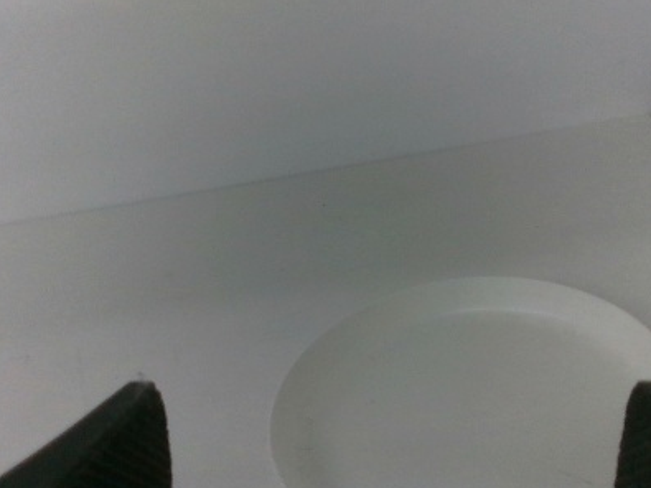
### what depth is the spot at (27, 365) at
The spot at (27, 365) sits 46.5cm from the camera.

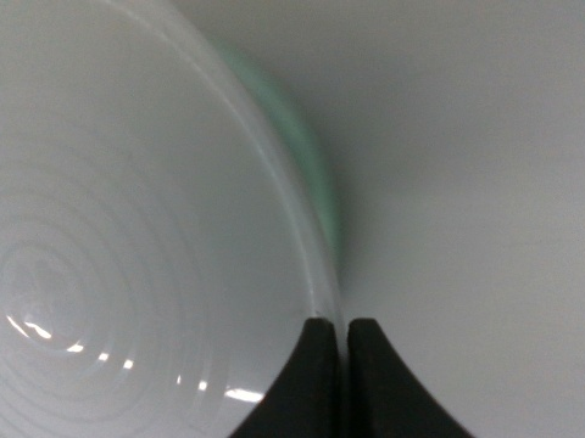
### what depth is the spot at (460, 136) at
The spot at (460, 136) sits 23.0cm from the camera.

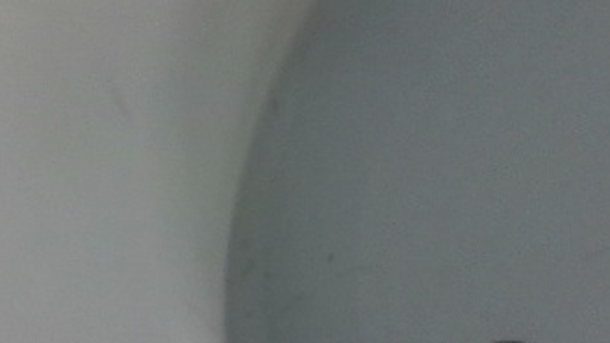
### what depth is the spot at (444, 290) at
The spot at (444, 290) sits 19.1cm from the camera.

